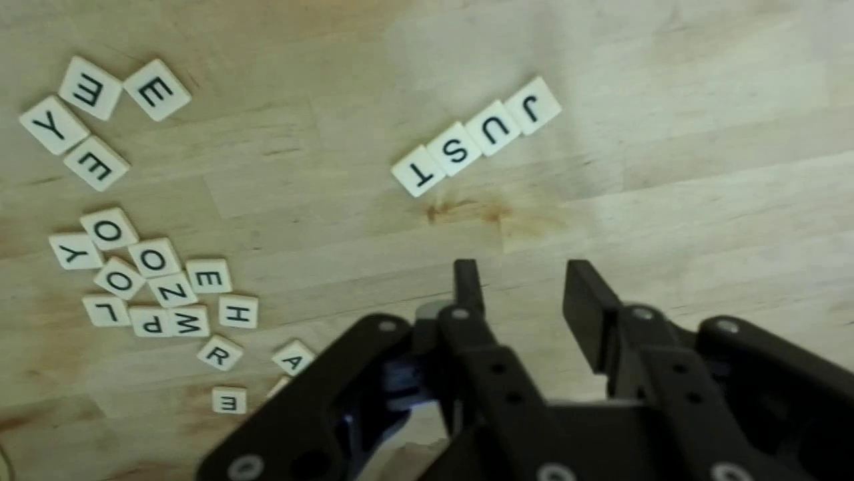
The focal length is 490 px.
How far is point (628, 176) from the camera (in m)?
0.233
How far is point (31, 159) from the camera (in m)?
0.210
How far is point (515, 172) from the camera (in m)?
0.228
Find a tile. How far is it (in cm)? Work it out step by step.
Position in the image: (155, 89)
Opposite edges: (139, 105), (175, 76)
Size in the image = √((175 - 139)² + (105 - 76)²) = 46 px
Real size ≈ 1.9 cm
Distance from the camera = focal length × real size / size in the image = 490 × 1.9 / 46 = 20.2 cm
